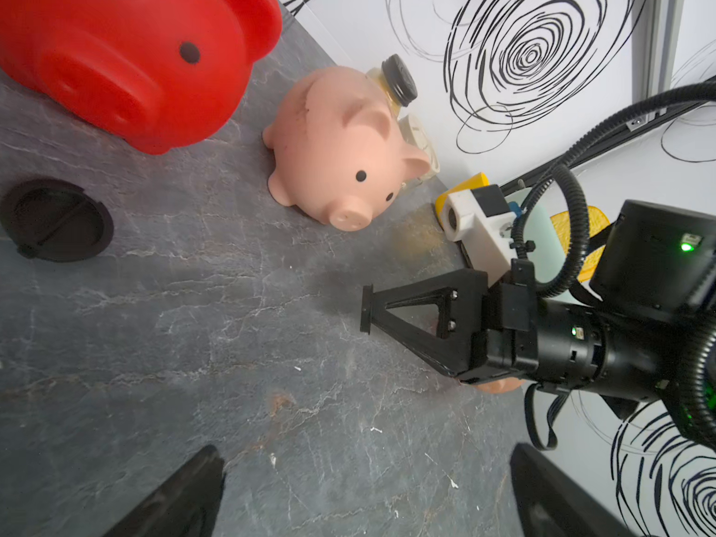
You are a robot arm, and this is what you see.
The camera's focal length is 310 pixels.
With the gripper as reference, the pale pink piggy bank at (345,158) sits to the left.
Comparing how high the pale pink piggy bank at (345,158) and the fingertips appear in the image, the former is higher.
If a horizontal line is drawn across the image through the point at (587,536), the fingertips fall above it.
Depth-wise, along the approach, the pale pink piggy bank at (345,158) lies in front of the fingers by 0.157 meters.
